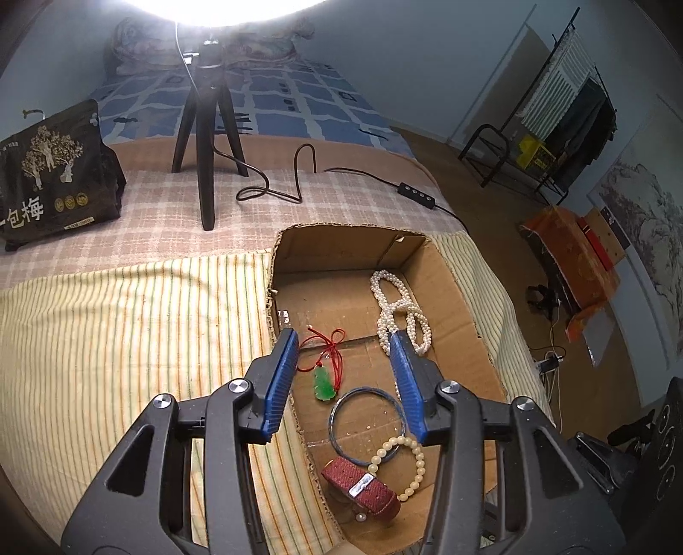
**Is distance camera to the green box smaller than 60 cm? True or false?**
No green box in view, so I can't say.

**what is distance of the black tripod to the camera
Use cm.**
23.8 cm.

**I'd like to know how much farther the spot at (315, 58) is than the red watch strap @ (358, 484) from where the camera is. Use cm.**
About 99.4 cm.

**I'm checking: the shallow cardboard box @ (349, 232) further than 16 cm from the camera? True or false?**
True

